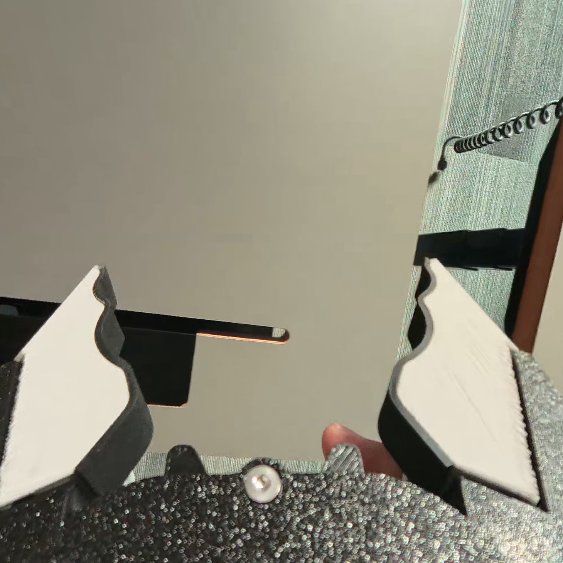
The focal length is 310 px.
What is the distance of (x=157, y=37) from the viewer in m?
0.34

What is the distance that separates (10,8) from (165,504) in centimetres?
49.9

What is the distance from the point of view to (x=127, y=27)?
0.34 meters

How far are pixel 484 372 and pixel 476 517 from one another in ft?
0.12

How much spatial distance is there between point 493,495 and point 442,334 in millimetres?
43

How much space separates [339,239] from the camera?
1.326ft

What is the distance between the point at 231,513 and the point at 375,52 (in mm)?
481

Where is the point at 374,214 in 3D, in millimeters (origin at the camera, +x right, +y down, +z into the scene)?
(119, -85, 410)

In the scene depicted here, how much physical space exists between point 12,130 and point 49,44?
101 mm

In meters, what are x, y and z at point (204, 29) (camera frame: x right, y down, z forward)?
(-0.088, -0.285, 0.354)

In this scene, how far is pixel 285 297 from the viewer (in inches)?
15.69

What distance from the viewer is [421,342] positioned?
3.63 inches

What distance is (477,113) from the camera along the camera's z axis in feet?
3.96

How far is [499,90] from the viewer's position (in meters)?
1.21

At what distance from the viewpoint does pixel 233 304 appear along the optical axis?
1.271 ft

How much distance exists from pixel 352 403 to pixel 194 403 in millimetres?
211

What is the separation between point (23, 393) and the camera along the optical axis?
2.65 inches

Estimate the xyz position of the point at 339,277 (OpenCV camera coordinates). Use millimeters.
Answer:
(74, -3, 409)
